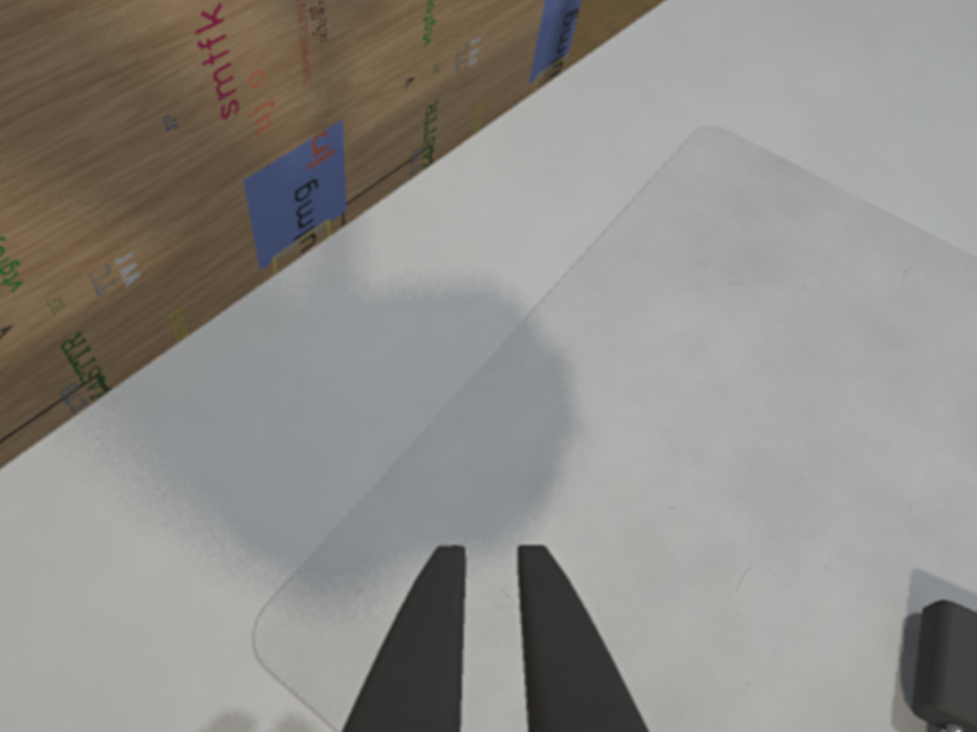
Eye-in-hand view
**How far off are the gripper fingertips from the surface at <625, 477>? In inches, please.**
4.4 inches

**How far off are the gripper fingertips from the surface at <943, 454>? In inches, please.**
8.3 inches

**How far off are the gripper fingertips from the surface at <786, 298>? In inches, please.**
8.4 inches

